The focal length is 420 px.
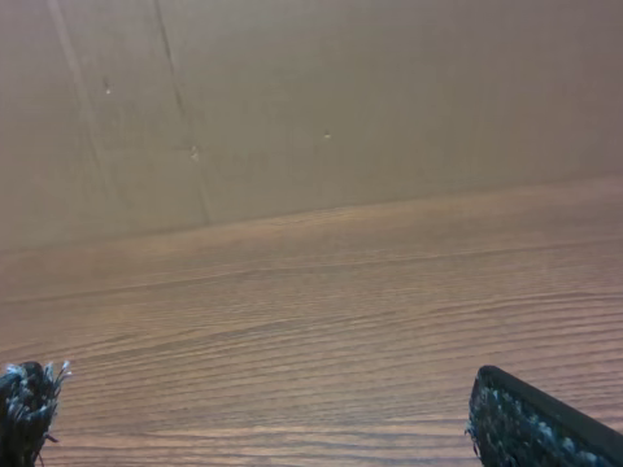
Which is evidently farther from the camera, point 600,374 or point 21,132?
point 21,132

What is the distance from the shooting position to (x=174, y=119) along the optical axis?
1.898 ft

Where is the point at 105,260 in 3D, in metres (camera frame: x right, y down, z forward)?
(-0.300, 0.039, 0.585)

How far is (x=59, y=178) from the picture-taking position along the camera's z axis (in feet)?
2.005

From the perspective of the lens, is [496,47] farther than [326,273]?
Yes

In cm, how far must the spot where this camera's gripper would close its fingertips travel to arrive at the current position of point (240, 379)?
27.3

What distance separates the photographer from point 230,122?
583 mm

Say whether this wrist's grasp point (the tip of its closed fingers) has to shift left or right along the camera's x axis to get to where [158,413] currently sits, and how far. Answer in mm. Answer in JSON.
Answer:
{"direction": "left", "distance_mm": 111}

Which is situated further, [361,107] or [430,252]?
[361,107]

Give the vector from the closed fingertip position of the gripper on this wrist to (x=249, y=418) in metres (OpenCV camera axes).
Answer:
(-0.036, 0.104, 0.218)

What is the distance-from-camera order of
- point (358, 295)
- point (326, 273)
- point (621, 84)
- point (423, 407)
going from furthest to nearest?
point (621, 84)
point (326, 273)
point (358, 295)
point (423, 407)

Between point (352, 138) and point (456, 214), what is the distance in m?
0.172

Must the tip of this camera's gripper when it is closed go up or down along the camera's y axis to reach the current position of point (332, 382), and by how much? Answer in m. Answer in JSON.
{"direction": "down", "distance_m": 0.083}

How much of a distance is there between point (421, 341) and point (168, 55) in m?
0.469

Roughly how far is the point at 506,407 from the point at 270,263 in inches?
17.18

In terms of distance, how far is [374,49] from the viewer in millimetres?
547

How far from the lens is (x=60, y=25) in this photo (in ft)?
1.708

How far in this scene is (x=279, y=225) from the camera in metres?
0.613

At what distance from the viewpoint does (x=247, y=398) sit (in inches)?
12.94

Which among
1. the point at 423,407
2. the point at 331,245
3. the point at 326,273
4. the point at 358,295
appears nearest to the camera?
the point at 423,407

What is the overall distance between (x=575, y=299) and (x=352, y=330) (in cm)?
19.6

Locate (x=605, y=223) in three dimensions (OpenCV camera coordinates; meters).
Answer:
(0.327, -0.011, 0.503)

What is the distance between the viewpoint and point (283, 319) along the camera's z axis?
0.414 metres

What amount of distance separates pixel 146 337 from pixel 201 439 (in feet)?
0.490

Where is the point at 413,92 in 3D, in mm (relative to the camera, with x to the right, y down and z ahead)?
(133, -186, 572)

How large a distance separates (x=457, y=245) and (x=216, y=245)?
0.309 m

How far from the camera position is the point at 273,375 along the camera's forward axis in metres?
0.349
